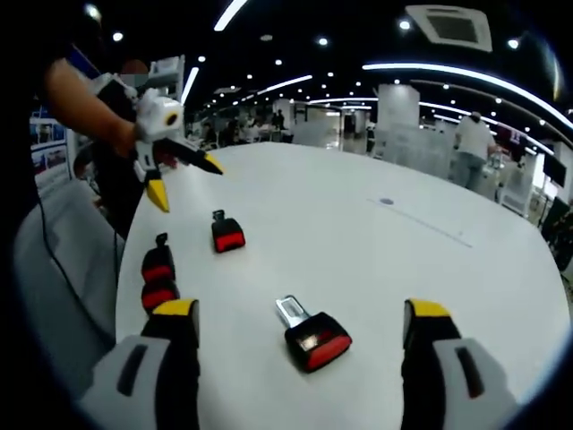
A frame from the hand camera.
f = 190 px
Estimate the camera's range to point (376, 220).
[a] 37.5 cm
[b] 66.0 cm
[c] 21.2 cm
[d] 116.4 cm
a

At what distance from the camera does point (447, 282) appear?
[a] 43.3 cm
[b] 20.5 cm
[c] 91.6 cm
b

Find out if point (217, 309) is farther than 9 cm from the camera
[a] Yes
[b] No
a

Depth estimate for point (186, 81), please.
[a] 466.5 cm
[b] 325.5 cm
b

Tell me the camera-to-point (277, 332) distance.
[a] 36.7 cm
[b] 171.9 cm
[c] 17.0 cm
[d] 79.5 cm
c

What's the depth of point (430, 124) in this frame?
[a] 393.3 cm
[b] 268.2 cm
a

